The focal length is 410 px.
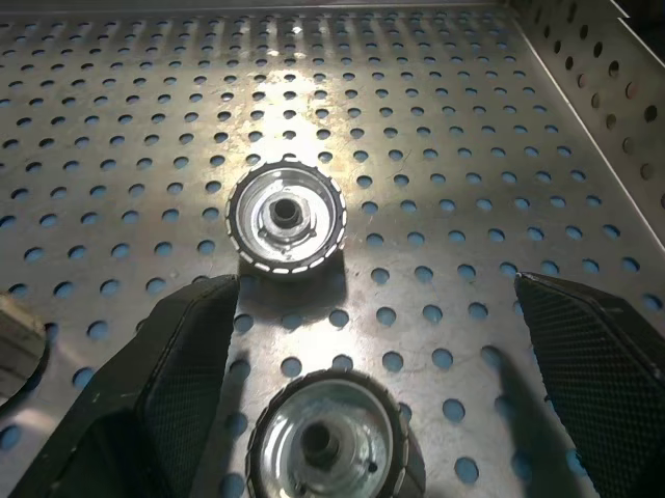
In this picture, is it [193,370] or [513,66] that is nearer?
[193,370]

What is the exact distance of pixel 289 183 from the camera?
13.6 centimetres

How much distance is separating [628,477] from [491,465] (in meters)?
0.050

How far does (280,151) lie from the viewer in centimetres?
17.9

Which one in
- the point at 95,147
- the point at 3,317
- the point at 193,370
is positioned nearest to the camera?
the point at 193,370

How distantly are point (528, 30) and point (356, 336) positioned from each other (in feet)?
0.699

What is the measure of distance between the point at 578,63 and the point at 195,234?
193 mm

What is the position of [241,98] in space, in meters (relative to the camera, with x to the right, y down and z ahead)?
(-0.046, -0.078, 0.204)

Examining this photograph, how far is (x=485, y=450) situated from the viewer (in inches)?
4.41

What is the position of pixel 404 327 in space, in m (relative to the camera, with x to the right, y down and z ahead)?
(0.024, 0.025, 0.133)

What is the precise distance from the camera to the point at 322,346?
12.9 cm

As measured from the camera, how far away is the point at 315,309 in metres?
0.137

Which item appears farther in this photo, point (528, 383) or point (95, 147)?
point (95, 147)

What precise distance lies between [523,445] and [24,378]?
146 mm

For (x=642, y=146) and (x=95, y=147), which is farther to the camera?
(x=95, y=147)

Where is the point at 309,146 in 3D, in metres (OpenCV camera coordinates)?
(-0.010, -0.047, 0.181)

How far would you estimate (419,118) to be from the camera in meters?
0.196

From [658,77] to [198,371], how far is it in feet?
0.616

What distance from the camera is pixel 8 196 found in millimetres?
166

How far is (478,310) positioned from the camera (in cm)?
13.7

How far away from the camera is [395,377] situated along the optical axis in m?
0.124

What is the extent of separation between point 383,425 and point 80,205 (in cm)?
14.8

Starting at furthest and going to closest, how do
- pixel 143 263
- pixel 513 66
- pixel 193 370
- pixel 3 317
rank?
pixel 513 66, pixel 143 263, pixel 3 317, pixel 193 370
